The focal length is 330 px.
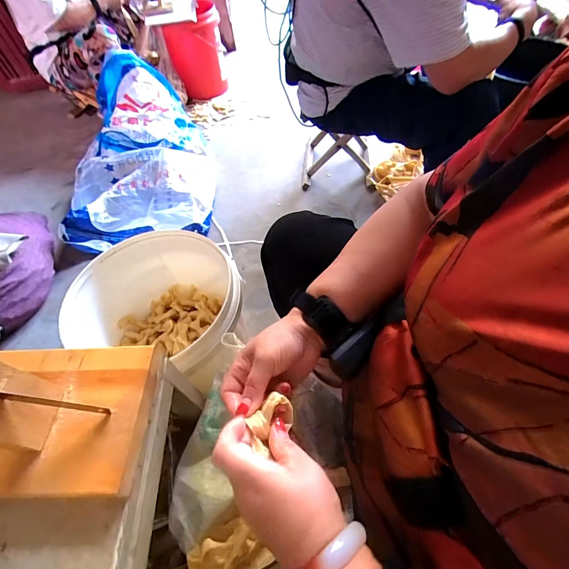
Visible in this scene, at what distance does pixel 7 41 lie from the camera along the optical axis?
68.29 inches

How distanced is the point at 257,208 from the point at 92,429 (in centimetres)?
92.3

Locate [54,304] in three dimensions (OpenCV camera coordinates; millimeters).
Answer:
(-699, 54, 1043)

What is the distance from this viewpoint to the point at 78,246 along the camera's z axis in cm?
109.6

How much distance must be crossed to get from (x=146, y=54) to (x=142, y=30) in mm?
124

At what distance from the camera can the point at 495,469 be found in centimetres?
18.1

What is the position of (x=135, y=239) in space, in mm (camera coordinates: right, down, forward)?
(-292, -93, 655)

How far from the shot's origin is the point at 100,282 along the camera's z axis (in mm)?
679

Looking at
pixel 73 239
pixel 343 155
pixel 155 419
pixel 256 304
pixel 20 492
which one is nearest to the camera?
pixel 20 492

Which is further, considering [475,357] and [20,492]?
[20,492]

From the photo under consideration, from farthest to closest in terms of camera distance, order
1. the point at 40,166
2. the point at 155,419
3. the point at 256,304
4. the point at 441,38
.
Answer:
the point at 40,166 → the point at 256,304 → the point at 441,38 → the point at 155,419

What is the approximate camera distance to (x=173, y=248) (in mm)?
706

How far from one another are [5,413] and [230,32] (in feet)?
7.92

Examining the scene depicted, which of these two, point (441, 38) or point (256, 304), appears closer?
point (441, 38)

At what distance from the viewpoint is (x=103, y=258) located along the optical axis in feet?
2.12

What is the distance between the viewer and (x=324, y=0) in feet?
2.06

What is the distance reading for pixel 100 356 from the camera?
1.275 feet

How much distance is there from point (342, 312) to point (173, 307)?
522 millimetres

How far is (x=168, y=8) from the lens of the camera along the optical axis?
1369 mm

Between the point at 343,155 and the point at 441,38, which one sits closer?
the point at 441,38

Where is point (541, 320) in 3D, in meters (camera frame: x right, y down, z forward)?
(0.140, 0.019, 0.173)

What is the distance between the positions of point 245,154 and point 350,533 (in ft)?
4.44
